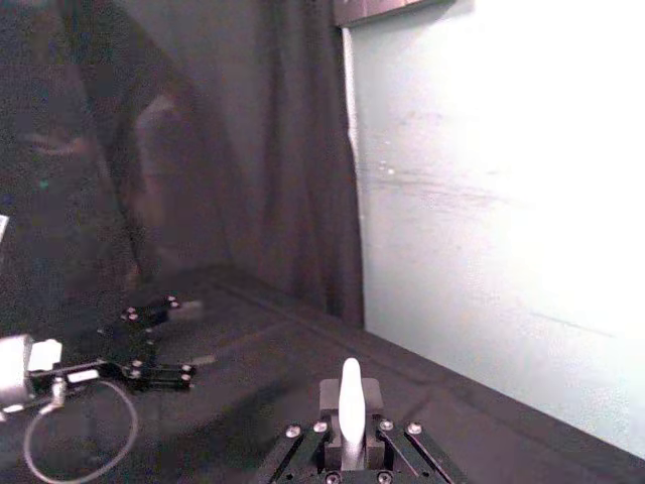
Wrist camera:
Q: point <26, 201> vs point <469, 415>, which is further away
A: point <26, 201>
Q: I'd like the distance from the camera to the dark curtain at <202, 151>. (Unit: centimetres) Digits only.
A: 81.2
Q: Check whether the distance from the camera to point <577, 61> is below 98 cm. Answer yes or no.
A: yes
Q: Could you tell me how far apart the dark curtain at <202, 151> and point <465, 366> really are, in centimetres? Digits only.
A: 71.1
